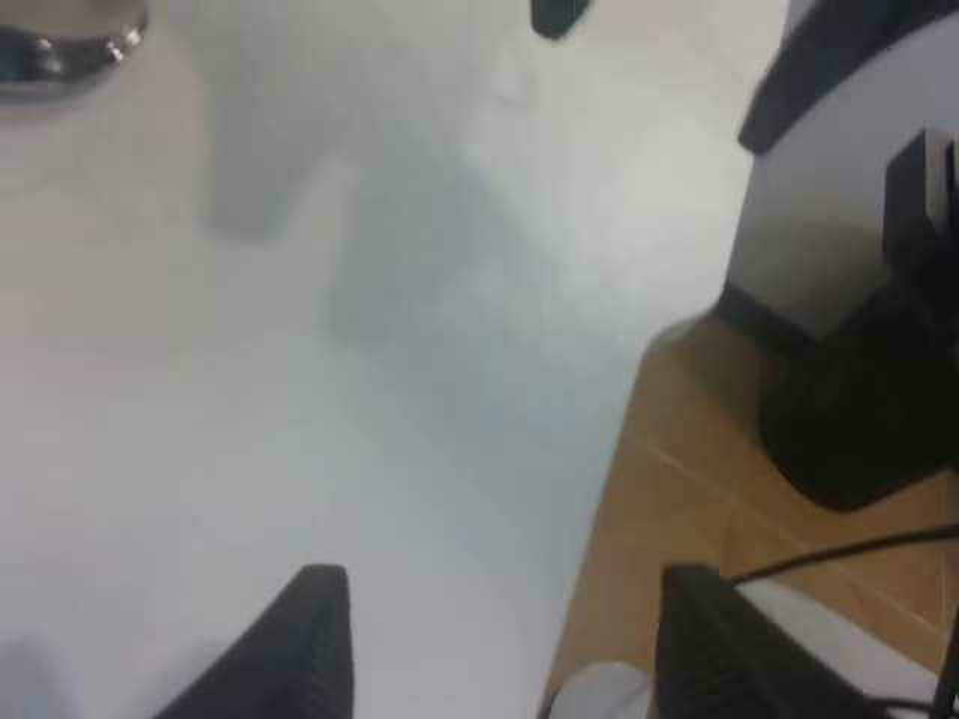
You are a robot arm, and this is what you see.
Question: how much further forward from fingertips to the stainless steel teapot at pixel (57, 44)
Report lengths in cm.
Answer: 16.4 centimetres

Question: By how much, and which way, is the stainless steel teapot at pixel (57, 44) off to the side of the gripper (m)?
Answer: left 0.120 metres

